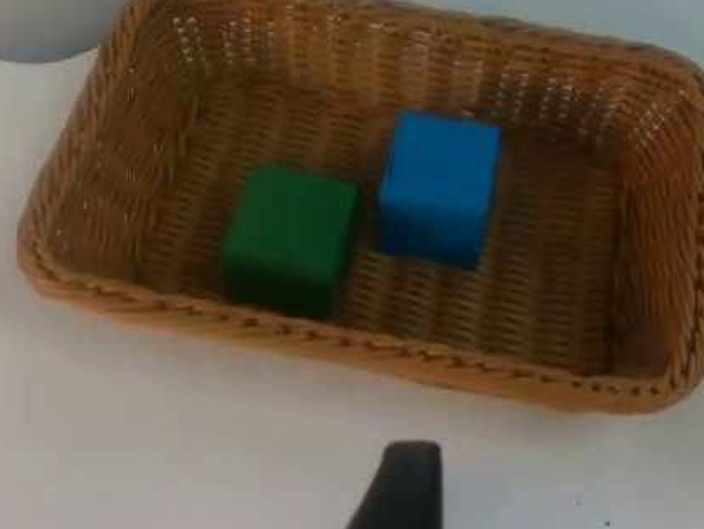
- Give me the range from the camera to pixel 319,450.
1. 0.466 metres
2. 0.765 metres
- 1
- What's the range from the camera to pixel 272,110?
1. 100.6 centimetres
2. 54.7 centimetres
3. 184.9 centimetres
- 2
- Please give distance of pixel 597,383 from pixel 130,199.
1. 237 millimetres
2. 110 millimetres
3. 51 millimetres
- 1
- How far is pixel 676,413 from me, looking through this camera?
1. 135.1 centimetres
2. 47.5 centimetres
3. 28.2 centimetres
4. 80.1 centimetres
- 2
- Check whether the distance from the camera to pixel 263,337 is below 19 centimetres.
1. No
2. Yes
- 1
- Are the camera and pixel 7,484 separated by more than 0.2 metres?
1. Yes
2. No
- 1
